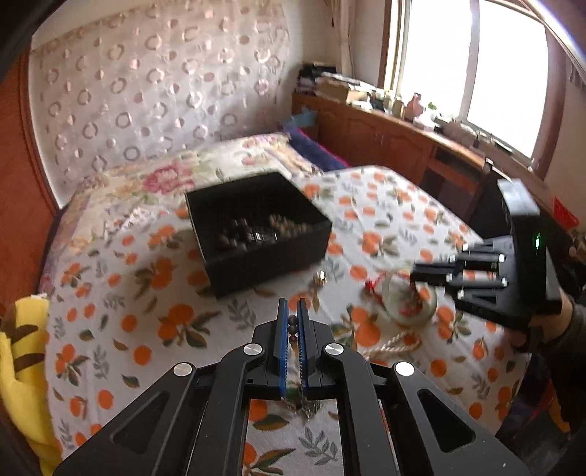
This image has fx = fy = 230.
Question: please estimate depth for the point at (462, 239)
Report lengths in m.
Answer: approximately 0.306 m

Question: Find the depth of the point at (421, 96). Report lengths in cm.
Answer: approximately 111.6 cm

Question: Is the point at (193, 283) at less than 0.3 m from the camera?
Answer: yep

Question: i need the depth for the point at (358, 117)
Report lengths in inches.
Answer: approximately 55.0 in

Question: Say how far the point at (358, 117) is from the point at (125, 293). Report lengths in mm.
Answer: approximately 1707 mm

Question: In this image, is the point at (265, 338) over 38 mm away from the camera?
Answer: yep

